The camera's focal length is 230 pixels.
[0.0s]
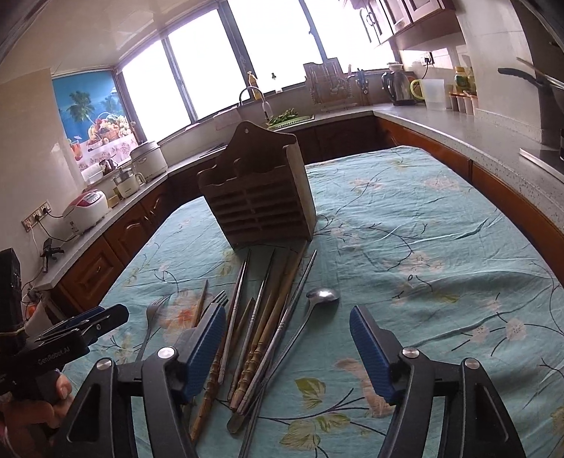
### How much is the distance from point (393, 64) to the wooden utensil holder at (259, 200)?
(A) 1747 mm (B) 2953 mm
A

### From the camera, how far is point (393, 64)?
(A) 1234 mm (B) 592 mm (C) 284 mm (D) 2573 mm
A

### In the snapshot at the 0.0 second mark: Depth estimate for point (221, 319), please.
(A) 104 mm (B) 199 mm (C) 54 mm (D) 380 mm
A

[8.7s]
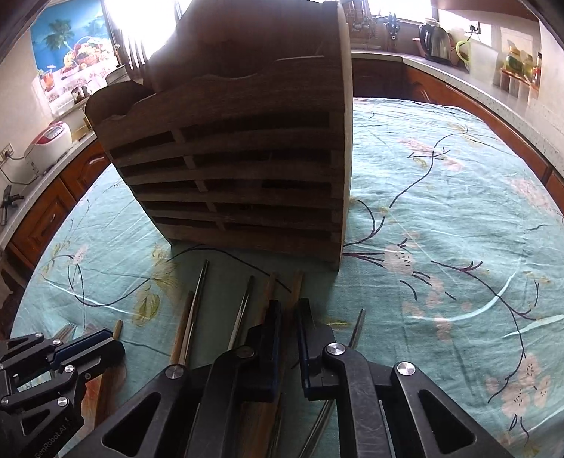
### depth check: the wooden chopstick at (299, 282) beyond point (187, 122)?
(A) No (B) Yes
B

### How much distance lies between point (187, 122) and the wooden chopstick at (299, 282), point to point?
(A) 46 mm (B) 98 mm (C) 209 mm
B

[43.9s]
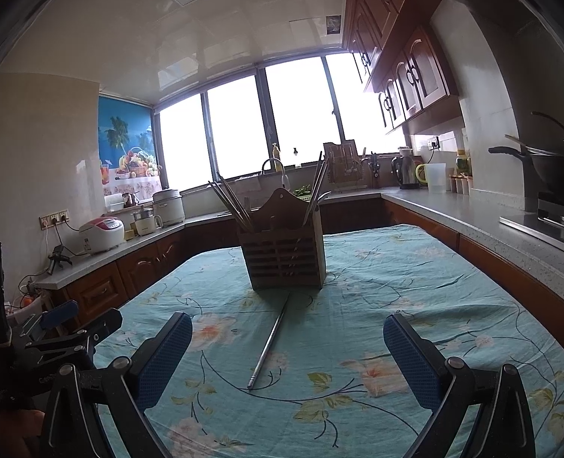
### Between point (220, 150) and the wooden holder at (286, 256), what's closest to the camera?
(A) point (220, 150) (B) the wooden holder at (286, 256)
B

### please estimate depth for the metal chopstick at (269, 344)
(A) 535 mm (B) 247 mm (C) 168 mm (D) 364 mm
B

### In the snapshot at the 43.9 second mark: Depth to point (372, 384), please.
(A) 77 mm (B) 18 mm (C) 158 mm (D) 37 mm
C

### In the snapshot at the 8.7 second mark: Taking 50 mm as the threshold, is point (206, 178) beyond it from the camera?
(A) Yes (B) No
A

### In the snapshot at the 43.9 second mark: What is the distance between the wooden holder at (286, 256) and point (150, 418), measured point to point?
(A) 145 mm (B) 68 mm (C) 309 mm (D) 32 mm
C

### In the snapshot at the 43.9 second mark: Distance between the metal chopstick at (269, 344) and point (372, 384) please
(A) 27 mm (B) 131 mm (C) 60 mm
B

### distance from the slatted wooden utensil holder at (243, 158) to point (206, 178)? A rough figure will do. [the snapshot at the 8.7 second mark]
24 mm

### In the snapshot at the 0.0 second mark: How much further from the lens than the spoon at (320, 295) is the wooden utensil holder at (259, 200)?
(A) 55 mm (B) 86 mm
B

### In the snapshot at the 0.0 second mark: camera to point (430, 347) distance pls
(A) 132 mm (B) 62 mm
A

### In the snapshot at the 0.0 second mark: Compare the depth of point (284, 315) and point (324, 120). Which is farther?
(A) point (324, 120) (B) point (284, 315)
A

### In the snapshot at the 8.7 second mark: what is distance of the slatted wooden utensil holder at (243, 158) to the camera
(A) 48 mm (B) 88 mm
B

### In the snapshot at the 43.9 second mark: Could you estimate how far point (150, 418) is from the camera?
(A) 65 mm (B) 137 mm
B

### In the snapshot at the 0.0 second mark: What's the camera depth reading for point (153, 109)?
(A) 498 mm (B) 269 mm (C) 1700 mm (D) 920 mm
C

